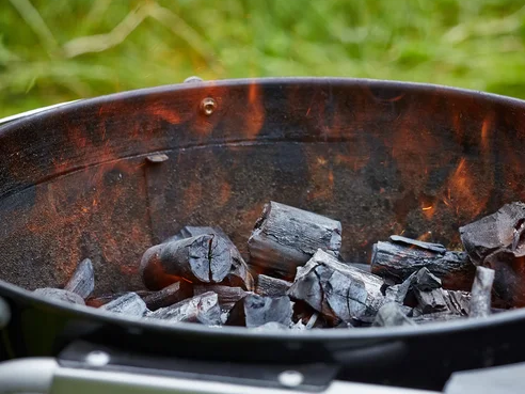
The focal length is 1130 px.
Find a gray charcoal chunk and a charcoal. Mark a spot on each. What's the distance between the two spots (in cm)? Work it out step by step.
Gray charcoal chunk: at (60, 295), depth ≈ 88.3 cm
Charcoal: at (195, 263), depth ≈ 91.8 cm
Gap in the image plane ≈ 10.4 cm
Depth gap = 91.8 - 88.3 = 3.5 cm
Straight-line distance = sqrt(gap in the image plane^2 + depth gap^2) = sqrt(10.4^2 + 3.5^2) = 11.0 cm
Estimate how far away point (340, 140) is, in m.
1.053
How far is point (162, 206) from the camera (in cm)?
102.5
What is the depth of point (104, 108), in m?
0.973
